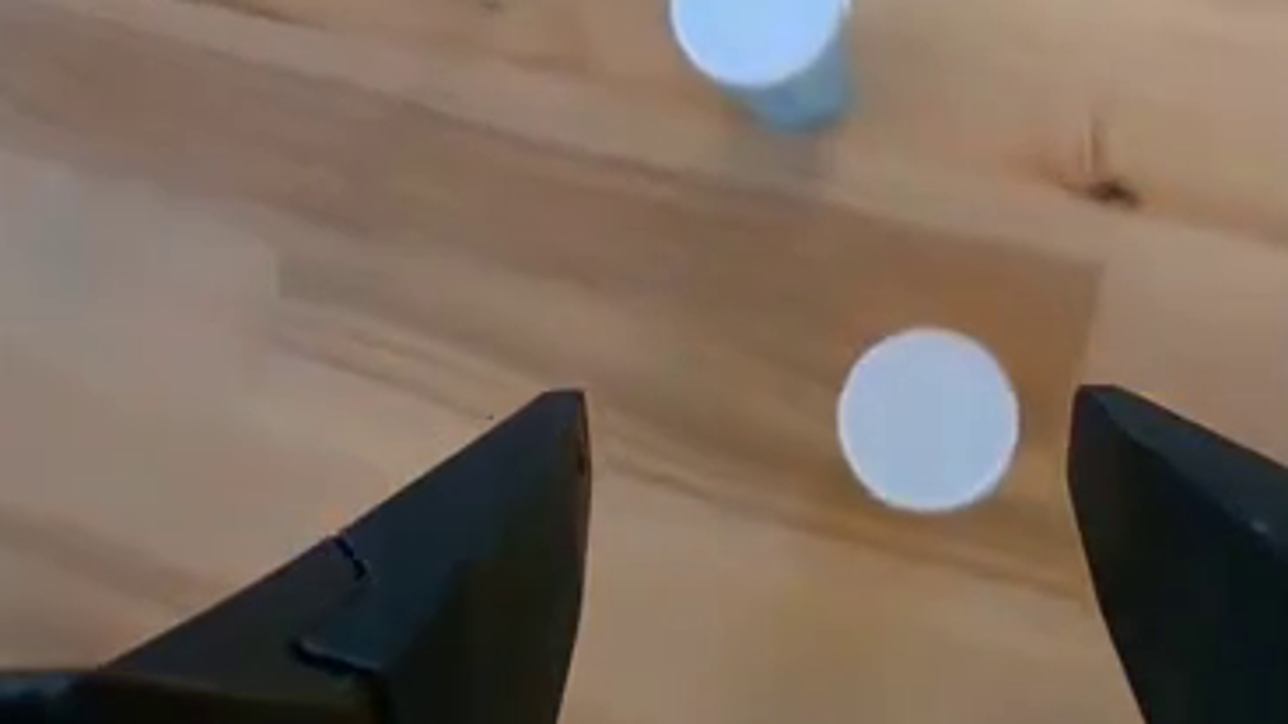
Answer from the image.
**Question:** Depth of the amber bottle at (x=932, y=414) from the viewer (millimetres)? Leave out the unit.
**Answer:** 165

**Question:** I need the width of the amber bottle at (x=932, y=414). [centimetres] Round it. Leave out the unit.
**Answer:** 3

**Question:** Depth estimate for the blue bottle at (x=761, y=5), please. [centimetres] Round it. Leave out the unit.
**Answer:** 17

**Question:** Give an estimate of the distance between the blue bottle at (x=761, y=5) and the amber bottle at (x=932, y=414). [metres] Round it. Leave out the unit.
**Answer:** 0.07

